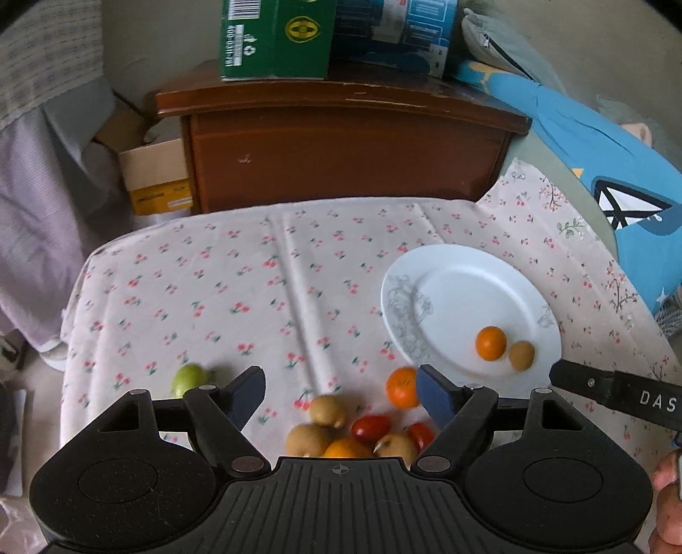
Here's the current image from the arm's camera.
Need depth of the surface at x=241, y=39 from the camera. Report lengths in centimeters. 22.8
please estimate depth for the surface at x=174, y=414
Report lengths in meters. 0.084
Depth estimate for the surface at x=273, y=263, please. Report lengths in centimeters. 32.7
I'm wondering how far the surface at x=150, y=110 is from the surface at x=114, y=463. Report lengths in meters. 0.785
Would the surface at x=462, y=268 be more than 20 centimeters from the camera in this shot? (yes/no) yes
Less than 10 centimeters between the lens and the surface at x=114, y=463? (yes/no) yes
